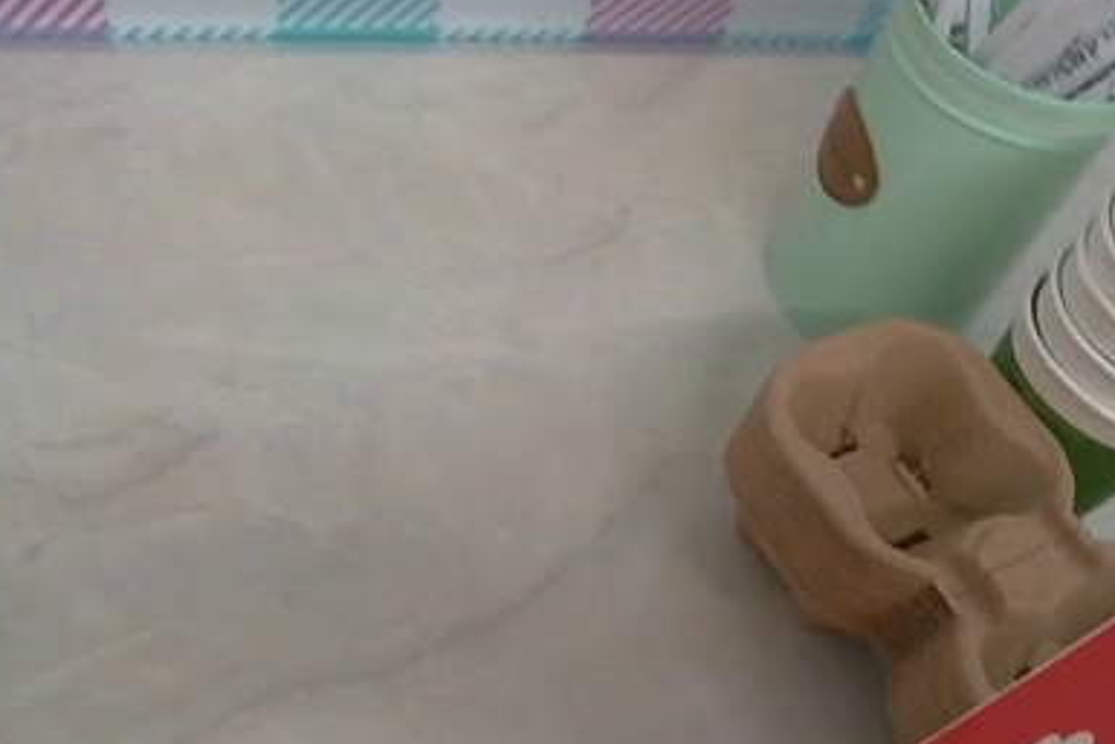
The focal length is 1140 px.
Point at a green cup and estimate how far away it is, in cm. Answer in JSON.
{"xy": [948, 160], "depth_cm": 44.5}
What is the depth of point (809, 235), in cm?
52.2
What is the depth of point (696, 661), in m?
0.448
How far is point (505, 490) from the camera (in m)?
0.474
